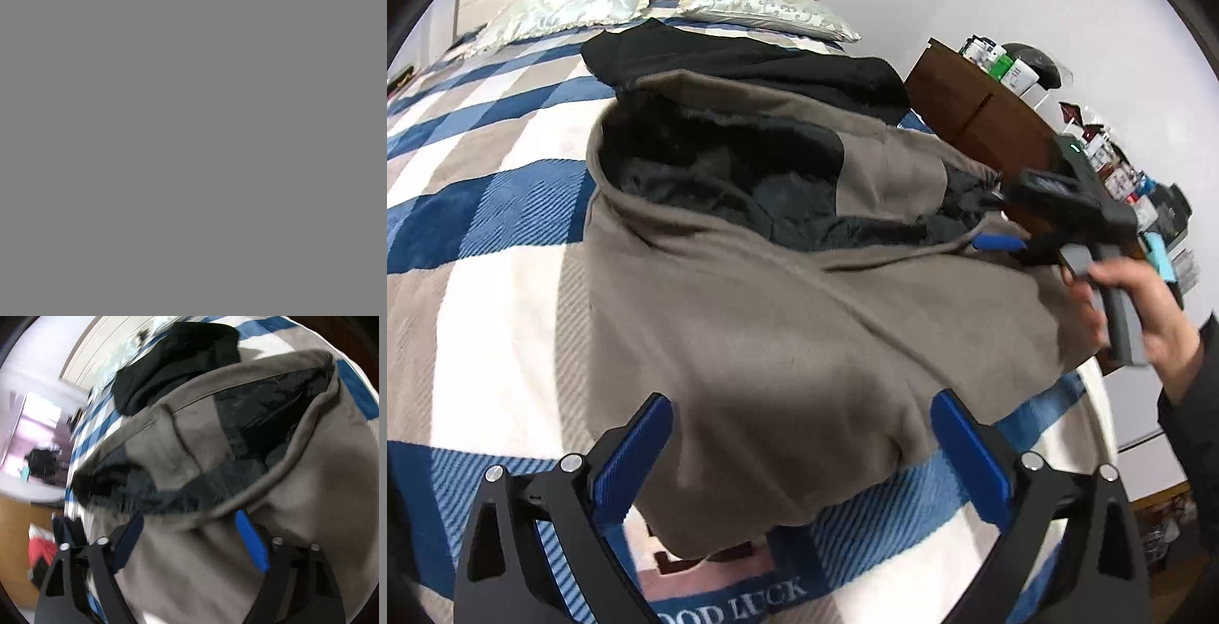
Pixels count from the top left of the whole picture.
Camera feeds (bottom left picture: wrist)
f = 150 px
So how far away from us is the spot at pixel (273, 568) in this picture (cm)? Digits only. 4.4
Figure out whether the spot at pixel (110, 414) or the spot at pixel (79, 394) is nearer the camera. spot at pixel (110, 414)
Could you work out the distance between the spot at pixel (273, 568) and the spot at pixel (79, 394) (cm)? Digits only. 220.5
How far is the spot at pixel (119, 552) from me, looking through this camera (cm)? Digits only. 6.5
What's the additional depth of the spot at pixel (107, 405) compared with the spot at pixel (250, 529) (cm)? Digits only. 65.0
